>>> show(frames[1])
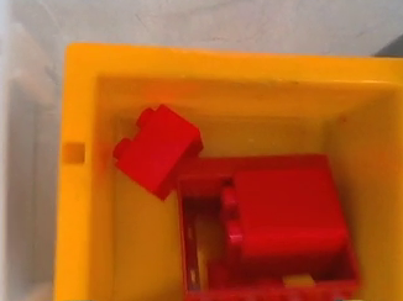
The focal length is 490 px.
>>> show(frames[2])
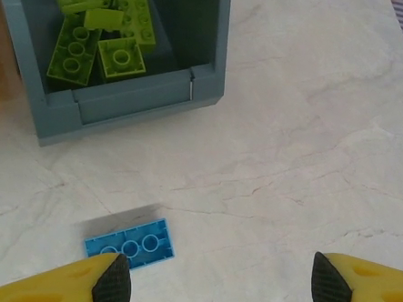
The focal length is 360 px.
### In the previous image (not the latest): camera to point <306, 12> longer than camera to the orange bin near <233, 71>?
Yes.

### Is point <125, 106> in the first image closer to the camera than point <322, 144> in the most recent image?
Yes.

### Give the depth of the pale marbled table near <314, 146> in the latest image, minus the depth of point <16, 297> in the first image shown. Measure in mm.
240

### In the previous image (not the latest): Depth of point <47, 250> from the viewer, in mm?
211

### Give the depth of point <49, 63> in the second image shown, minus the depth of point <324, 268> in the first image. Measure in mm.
128

